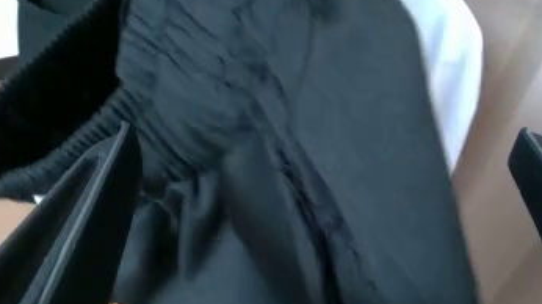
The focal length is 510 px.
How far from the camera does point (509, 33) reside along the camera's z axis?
0.595 meters

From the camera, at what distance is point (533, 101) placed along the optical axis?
2.009ft

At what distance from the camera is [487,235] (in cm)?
76.8

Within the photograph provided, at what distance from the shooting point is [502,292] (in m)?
0.787

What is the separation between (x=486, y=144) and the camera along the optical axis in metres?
0.704

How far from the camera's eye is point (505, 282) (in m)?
0.771
